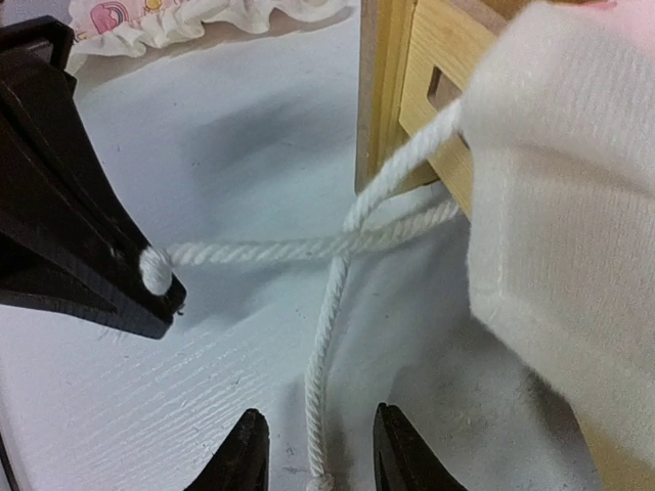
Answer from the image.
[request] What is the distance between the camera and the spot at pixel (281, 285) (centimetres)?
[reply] 14.0 centimeters
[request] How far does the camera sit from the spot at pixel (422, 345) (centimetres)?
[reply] 12.6 centimeters
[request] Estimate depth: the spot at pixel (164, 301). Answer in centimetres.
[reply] 8.4 centimeters
